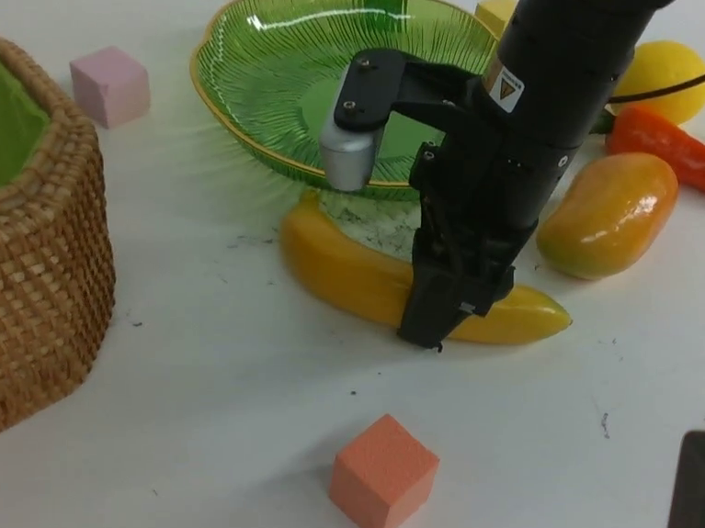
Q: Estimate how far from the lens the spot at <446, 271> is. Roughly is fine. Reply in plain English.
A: I'd say 41 cm.
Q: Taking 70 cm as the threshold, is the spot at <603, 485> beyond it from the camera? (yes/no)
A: No
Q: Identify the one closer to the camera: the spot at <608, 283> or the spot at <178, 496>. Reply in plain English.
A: The spot at <178, 496> is in front.
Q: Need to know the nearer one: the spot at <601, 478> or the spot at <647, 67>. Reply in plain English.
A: Going with the spot at <601, 478>.
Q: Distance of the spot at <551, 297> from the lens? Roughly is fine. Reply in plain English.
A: Looks like 53 cm.
